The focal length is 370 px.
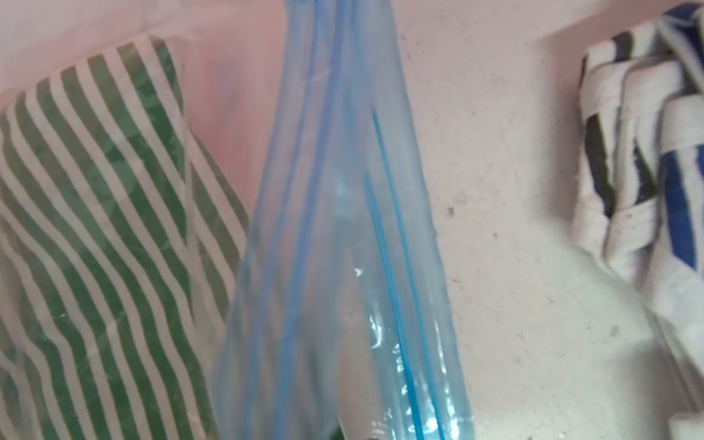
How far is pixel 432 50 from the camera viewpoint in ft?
0.472

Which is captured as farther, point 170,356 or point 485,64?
point 485,64

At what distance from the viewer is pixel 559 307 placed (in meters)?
0.132

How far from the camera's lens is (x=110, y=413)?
0.366 ft

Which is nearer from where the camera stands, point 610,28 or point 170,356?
point 170,356

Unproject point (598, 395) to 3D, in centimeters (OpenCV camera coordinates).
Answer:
(7.9, 5.4, 12.8)

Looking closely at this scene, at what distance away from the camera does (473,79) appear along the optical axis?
0.466 feet

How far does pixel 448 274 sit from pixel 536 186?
0.040 m

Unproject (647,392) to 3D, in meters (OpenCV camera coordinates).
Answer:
(0.093, 0.053, 0.128)

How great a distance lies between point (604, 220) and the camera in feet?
0.410

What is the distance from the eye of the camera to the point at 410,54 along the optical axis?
0.144 m

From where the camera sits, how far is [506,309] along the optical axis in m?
0.132

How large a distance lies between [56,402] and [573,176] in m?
0.193

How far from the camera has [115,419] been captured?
112 millimetres

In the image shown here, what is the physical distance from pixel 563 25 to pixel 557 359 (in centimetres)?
10.6

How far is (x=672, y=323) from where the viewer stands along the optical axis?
11.8 cm

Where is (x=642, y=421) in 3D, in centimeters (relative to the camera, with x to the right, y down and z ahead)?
(9.1, 6.1, 12.7)

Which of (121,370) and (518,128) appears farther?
(518,128)

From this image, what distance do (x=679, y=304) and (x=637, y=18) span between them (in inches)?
3.54

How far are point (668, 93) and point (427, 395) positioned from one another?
0.364ft
